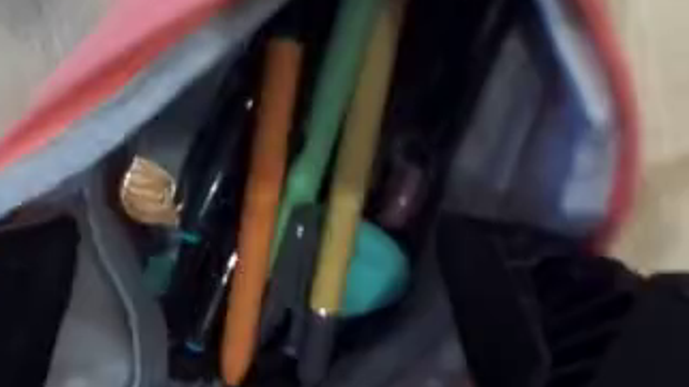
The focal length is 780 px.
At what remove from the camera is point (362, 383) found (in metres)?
0.251

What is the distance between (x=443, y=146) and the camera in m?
0.229

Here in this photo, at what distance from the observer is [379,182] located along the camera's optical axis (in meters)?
0.236

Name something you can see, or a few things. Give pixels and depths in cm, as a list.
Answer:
- green pen [349,48]: 21.0 cm
- orange pen [262,197]: 22.2 cm
- bag [200,5]: 14.8 cm

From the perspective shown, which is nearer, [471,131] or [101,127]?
[101,127]

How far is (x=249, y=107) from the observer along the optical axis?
0.220 meters

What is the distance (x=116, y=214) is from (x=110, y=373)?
5.1 centimetres

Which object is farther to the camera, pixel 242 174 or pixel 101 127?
pixel 242 174

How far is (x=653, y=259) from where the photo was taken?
0.926 feet

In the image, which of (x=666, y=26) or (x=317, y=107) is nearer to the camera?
(x=317, y=107)

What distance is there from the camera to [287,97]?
0.699ft

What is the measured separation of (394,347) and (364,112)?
0.076 metres

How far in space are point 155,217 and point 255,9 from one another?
96mm

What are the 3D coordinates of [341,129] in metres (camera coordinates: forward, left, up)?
(0.222, 0.001, 0.018)

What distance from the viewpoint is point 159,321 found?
241mm

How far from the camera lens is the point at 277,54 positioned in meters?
0.209

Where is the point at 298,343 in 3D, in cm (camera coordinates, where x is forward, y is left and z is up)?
(24.5, 1.5, -4.7)

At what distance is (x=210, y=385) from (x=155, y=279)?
0.162 feet
